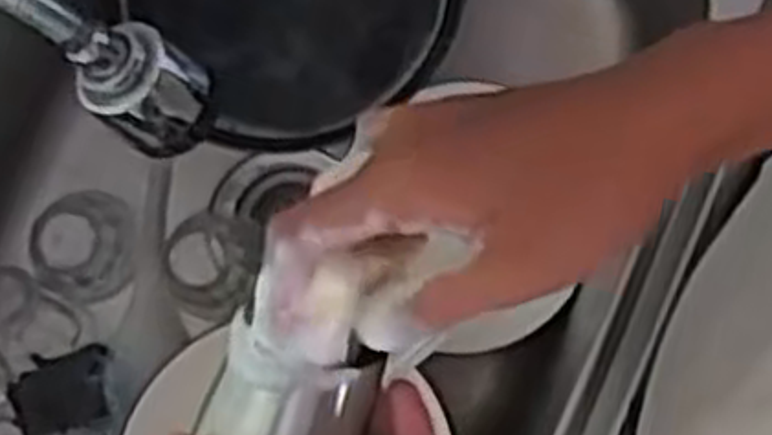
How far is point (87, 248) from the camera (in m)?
0.85
